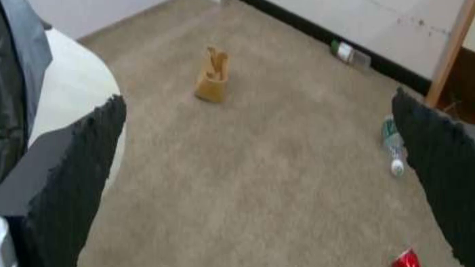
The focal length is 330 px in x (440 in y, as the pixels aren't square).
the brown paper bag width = 0.089m.
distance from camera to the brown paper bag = 1.054m.
